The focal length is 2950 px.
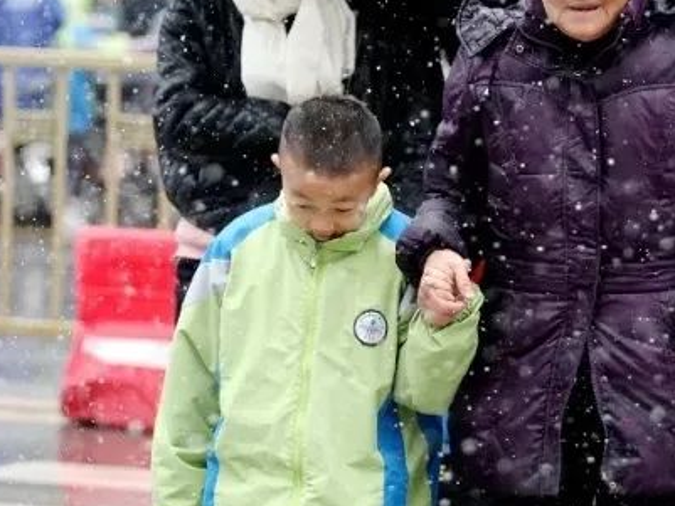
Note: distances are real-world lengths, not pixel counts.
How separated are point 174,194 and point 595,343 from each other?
149cm

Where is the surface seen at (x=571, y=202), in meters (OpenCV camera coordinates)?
(0.42, -0.09, 5.25)

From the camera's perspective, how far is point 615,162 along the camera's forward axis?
5255 millimetres

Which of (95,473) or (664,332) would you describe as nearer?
(664,332)

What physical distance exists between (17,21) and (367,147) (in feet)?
37.7

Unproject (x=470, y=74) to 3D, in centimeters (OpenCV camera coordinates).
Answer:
(24, -33, 539)

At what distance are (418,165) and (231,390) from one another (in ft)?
3.19

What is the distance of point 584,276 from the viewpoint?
5241 millimetres

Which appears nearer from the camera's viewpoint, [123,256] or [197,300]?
[197,300]

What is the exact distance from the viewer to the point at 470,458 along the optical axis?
5.31m

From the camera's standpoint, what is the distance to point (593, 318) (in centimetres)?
524

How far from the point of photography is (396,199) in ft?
20.4

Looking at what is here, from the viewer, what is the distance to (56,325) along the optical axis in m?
13.0

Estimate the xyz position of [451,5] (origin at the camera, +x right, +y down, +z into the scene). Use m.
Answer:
(0.25, -0.55, 6.50)

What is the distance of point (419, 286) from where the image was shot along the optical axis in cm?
529

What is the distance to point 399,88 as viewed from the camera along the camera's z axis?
6.38m

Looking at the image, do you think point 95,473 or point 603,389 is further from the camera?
point 95,473

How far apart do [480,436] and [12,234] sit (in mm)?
8448

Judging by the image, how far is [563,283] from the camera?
17.2 ft

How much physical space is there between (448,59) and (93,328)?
15.8 ft

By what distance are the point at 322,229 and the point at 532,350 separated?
19.7 inches
